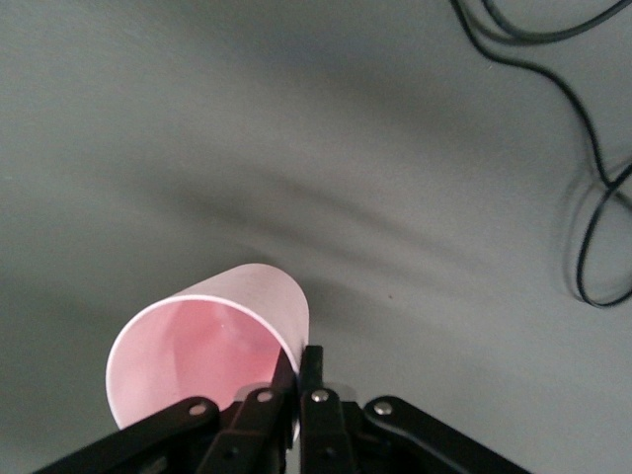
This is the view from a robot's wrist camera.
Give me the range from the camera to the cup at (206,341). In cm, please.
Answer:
20.6
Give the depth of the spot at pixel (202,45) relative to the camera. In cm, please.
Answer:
22.9
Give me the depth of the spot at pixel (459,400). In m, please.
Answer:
0.270
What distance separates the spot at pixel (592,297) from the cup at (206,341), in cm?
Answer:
24.6
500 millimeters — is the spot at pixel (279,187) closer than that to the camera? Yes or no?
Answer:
yes
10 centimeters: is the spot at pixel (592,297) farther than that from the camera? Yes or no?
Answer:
yes
